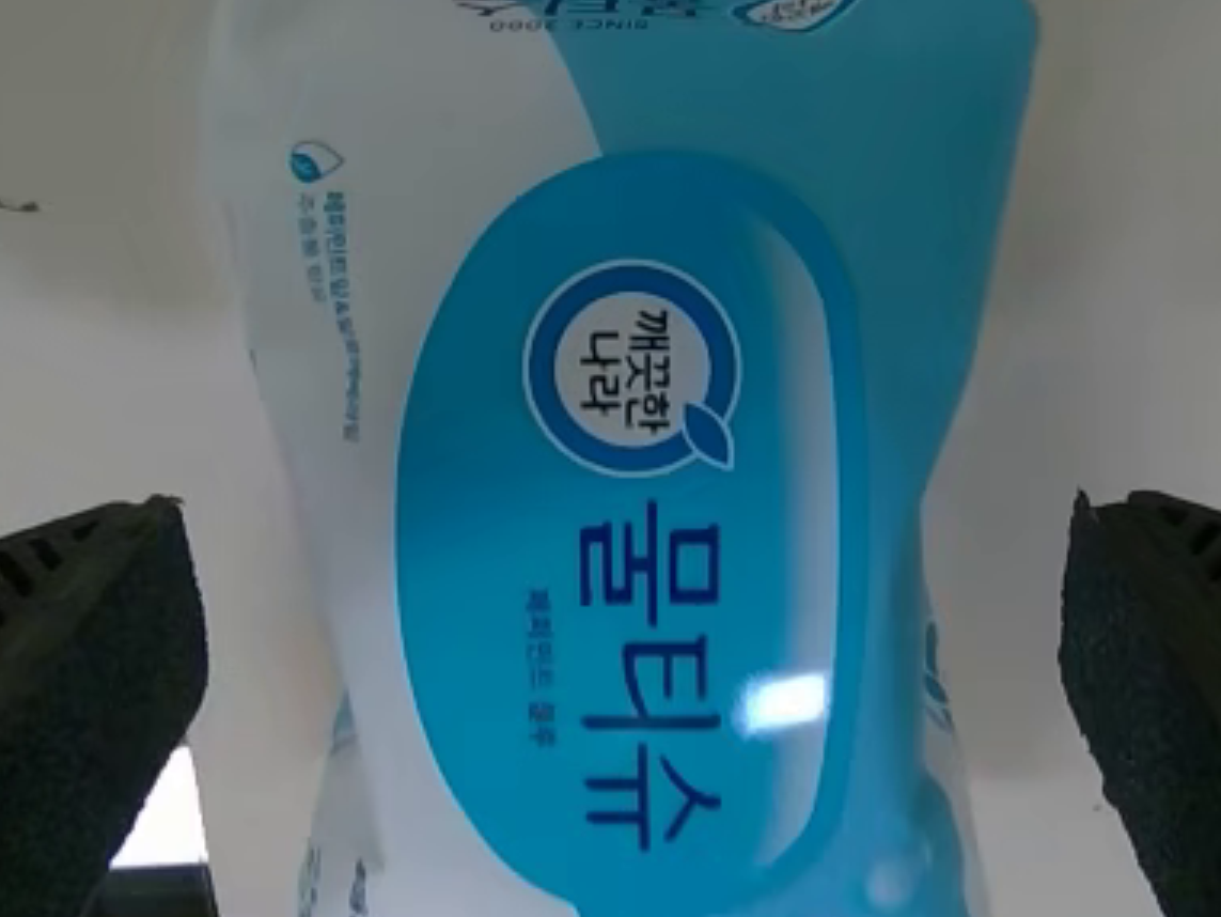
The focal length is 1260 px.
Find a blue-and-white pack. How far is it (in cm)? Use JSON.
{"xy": [610, 149], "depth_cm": 11.4}
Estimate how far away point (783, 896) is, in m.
0.13
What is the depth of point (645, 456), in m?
0.12
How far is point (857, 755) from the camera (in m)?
0.12
